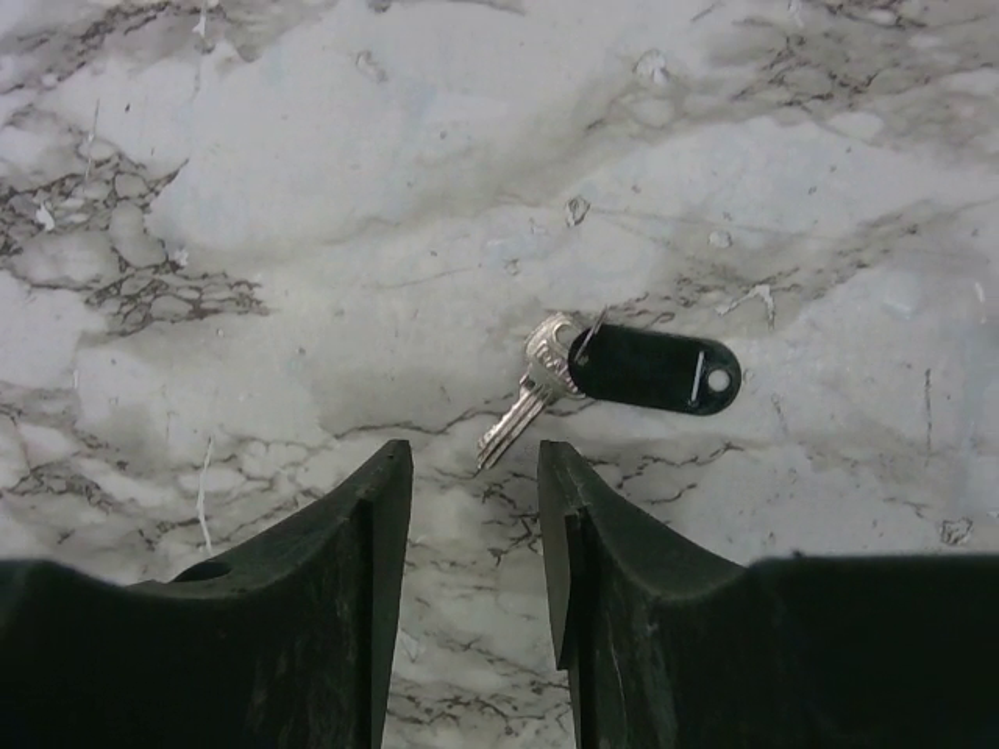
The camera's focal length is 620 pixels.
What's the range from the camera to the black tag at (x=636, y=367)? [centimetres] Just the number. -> 17.7
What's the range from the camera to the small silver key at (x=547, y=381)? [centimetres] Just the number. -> 18.4
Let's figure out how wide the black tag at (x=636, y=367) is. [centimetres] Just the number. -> 2.1
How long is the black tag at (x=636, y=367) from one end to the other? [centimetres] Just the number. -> 4.9
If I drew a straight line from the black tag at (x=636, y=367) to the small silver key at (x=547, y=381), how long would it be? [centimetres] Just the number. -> 2.6
